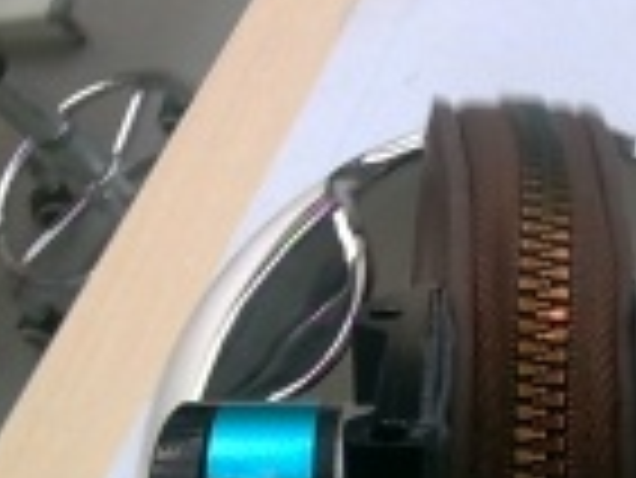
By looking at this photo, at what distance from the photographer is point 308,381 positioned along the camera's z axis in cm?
15.7

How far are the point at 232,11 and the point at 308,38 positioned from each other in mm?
1135

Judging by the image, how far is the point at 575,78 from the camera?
0.319 m

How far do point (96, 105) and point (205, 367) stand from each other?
1261mm

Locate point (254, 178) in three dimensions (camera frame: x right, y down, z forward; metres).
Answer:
(-0.022, -0.022, 0.384)

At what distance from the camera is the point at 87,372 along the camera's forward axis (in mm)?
370

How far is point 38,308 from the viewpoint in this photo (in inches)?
52.15

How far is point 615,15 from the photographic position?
0.326m

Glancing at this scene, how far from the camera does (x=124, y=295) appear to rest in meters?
0.384

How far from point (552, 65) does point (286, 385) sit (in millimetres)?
205

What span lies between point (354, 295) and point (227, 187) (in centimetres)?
23.1

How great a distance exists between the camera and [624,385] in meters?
0.097

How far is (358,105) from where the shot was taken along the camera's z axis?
356mm

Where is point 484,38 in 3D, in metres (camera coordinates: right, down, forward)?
(0.059, -0.069, 0.348)

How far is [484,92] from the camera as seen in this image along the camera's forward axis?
33.2cm

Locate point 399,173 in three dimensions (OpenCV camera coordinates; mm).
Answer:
(15, -12, 182)

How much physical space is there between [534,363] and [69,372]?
301mm
